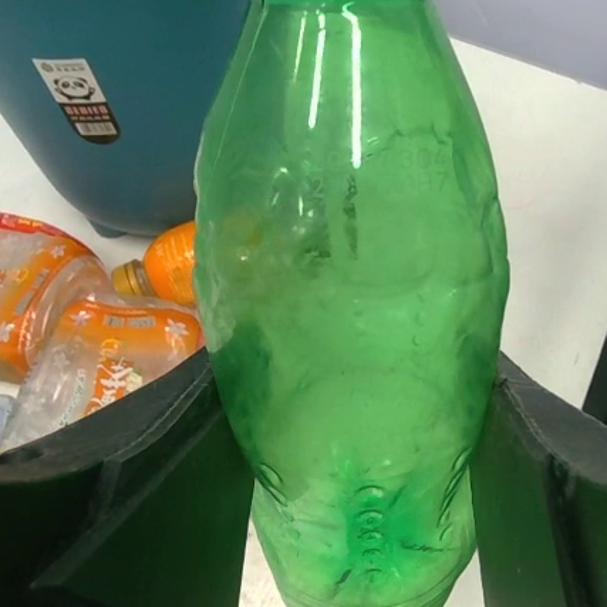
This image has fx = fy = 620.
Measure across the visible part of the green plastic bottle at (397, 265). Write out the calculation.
Real span ≈ 5.0 cm
Opposite edges: (196, 265), (508, 265)
Apparent span = 508 - 196 = 312 px
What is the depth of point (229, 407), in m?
0.108
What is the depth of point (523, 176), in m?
0.597
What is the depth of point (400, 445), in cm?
10.2
